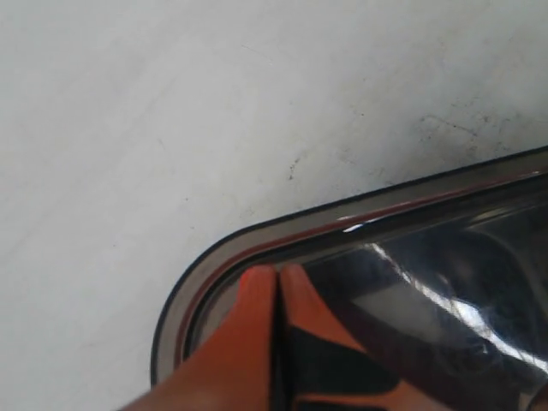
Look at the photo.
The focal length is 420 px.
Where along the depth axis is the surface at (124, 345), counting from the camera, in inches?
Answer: It's roughly 7.7 in from the lens.
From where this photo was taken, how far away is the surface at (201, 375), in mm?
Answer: It's roughly 67 mm from the lens.
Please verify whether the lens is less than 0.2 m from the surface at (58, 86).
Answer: no
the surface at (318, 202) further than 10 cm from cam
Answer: yes
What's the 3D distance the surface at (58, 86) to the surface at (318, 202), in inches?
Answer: Somewhere around 6.3 in.
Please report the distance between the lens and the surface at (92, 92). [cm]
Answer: Roughly 23.9 cm from the viewpoint.
